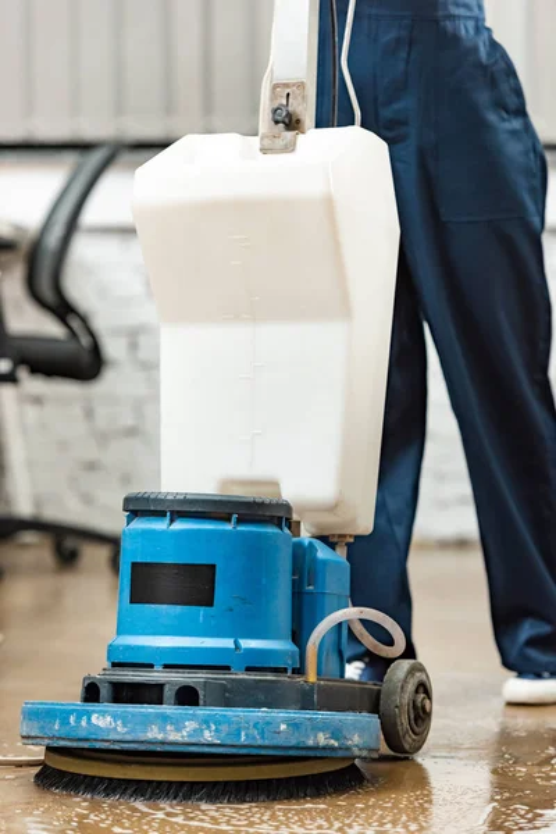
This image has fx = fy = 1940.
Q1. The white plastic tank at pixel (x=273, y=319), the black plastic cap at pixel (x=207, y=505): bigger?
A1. the white plastic tank

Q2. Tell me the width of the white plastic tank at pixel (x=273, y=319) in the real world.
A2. 29 cm

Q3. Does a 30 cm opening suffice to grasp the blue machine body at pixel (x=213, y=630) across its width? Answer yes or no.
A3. no

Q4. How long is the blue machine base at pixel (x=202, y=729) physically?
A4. 42 cm

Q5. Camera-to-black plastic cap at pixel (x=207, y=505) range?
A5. 235 cm

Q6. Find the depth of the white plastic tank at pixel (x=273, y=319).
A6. 249 cm

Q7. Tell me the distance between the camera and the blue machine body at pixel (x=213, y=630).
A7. 234 cm

